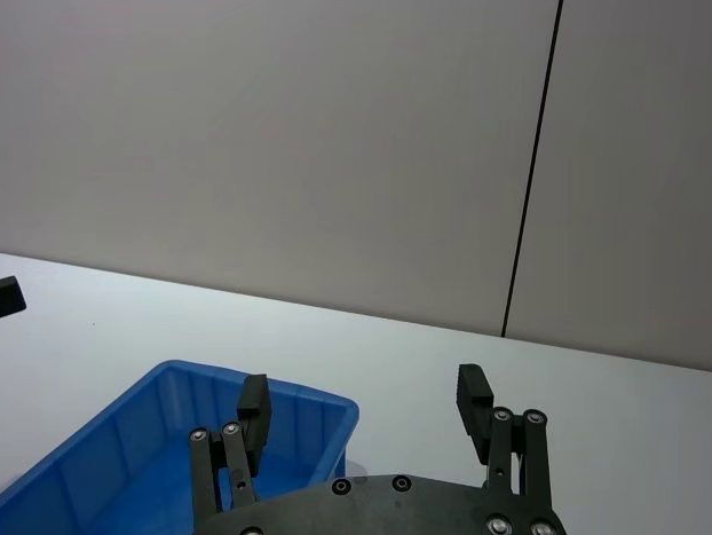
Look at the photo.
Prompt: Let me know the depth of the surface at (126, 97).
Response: 59.9 cm

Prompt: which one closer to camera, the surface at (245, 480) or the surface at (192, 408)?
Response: the surface at (245, 480)

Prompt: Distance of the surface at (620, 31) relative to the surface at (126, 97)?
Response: 58.7 cm

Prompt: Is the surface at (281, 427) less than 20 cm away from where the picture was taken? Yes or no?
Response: no

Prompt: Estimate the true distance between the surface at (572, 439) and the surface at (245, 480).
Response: 38.6 cm

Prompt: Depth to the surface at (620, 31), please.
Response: 42.6 cm

